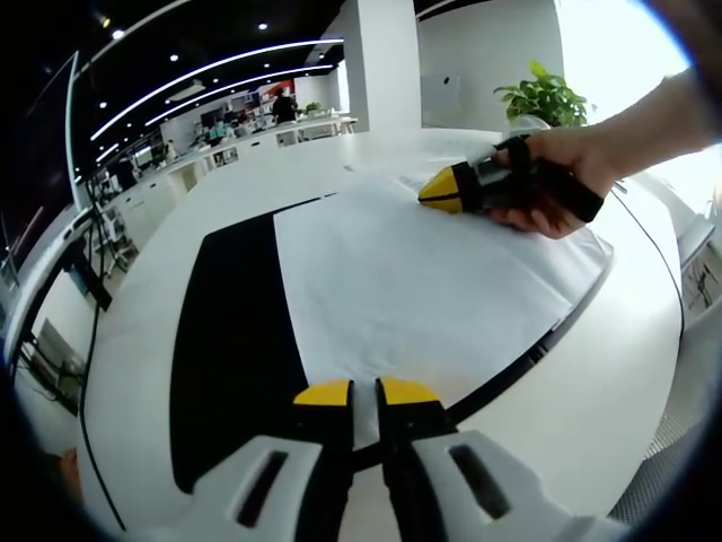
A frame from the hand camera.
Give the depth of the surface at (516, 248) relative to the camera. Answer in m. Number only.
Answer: 0.188
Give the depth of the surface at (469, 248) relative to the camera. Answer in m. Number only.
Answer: 0.196
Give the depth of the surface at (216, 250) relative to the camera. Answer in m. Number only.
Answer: 0.256
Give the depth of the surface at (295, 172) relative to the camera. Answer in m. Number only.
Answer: 0.483
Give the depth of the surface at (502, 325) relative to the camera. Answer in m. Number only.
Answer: 0.135
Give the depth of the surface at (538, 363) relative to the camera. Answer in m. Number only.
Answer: 0.114
